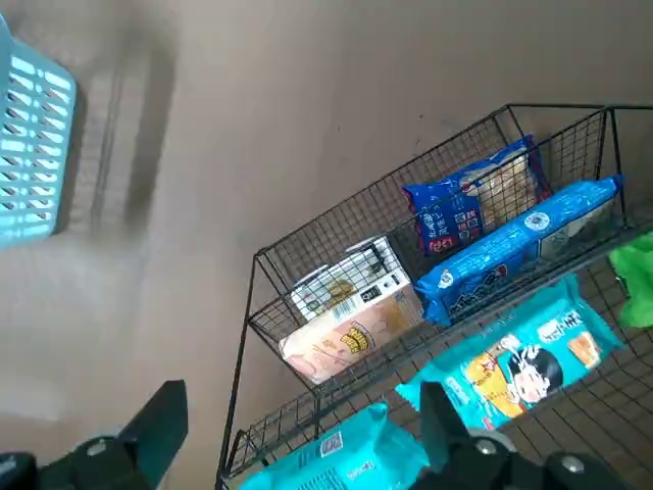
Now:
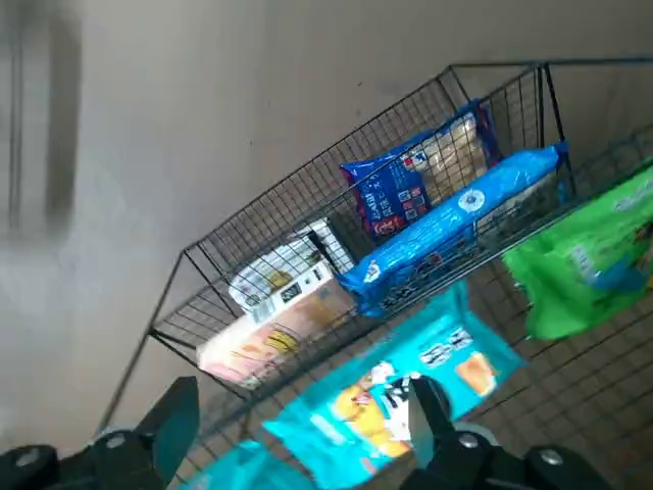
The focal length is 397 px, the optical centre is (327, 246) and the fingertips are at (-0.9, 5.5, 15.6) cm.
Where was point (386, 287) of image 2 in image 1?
[456, 294]
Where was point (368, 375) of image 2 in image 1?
[498, 344]
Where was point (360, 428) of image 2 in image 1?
[484, 391]
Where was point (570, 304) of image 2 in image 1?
out of view
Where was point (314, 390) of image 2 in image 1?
[443, 358]
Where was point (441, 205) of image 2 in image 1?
[506, 225]
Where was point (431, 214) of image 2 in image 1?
[497, 232]
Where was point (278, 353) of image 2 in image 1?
[349, 351]
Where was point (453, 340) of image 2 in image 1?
[566, 320]
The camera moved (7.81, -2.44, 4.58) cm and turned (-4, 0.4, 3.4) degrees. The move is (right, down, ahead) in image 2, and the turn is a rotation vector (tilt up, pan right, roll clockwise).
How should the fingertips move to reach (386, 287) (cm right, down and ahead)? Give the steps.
Same point in image 1: (456, 294)
Lens distortion: small
Without the rotation = (456, 294) rotated by (4, -0.4, -3.4) degrees = (454, 258)
Parallax in x = 454 - 386 = 68 px
Pixels from centre = 454 - 327 = 127 px
Depth = (focal length * move right - pixels from centre * move ahead) / parallax = (397 * 7.81 - 127 * 4.58) / 68 = (3100.57 - 581.66) / 68 = 2518.91 / 68 = 37.0 cm
Right of the camera = (x - centre x) * depth / focal length = (386 - 327) * 37.0 / 397 = 5.5 cm
Down from the camera = (y - centre y) * depth / focal length = (287 - 246) * 37.0 / 397 = 3.8 cm
From the fingertips = (right, down, depth) - fingertips = (5.5, 3.8, 37.0) - (-0.9, 5.5, 15.6) = (6.4, -1.7, 21.4) cm
Between the fingers? no
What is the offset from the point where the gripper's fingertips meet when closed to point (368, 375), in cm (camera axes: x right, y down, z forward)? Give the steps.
Same point in image 1: (498, 344)
Lens distortion: small
Without the rotation = (498, 344) rotated by (4, -0.4, -3.4) degrees = (497, 305)
Parallax in x = 497 - 368 = 129 px
Pixels from centre = 497 - 327 = 170 px
Depth = (focal length * move right - pixels from centre * move ahead) / parallax = (397 * 7.81 - 170 * 4.58) / 129 = (3100.57 - 778.6) / 129 = 2321.97 / 129 = 18.0 cm
Right of the camera = (x - centre x) * depth / focal length = (368 - 327) * 18.0 / 397 = 1.9 cm
Down from the camera = (y - centre y) * depth / focal length = (375 - 246) * 18.0 / 397 = 5.8 cm
From the fingertips = (right, down, depth) - fingertips = (1.9, 5.8, 18.0) - (-0.9, 5.5, 15.6) = (2.8, 0.3, 2.4) cm
Between the fingers? no
